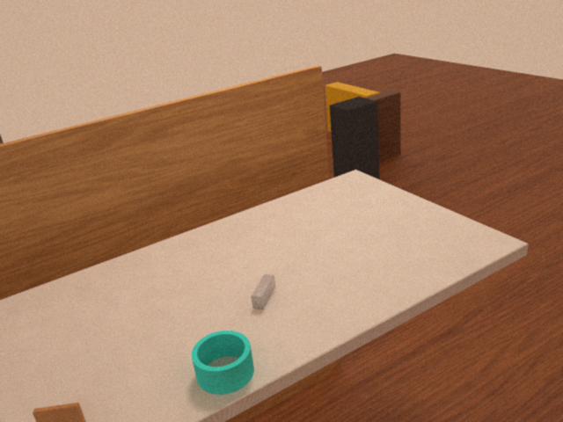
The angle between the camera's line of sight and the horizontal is 27°.
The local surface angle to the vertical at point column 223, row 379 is 0°.
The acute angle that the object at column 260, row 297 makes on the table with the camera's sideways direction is 72°.
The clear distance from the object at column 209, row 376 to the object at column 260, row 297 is 12.0 cm.
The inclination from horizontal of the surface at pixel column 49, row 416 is 90°.
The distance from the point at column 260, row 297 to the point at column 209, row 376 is 21.4 cm.
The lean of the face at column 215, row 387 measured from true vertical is 0°.
